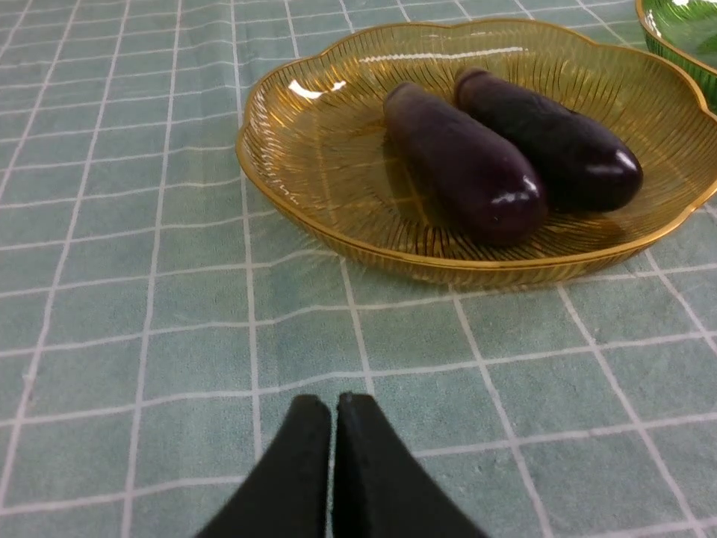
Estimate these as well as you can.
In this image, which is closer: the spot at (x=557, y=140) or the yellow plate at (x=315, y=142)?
the spot at (x=557, y=140)
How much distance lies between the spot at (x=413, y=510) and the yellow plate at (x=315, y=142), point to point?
350mm
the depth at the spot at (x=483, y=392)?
272mm
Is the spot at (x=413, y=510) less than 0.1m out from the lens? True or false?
true
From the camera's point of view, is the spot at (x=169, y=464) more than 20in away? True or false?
false
